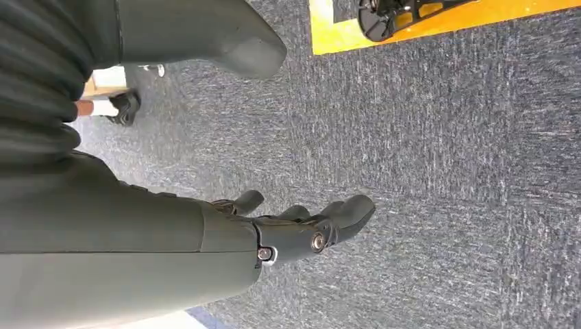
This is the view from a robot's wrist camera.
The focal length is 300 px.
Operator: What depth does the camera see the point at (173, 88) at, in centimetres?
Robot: Approximately 119.5 cm.
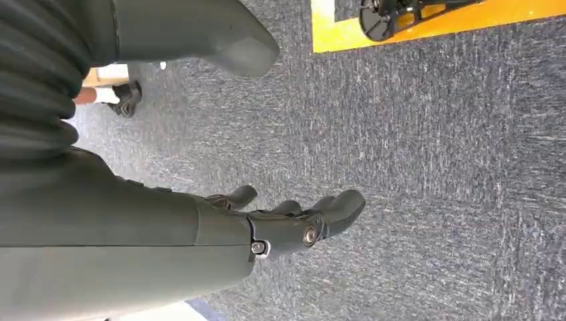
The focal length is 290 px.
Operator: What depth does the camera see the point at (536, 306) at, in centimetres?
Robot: Approximately 53.4 cm.
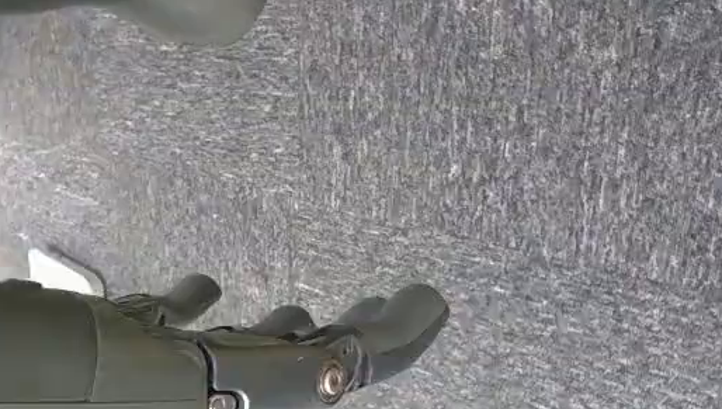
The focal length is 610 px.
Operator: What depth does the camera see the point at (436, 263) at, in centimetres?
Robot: Approximately 75.7 cm.
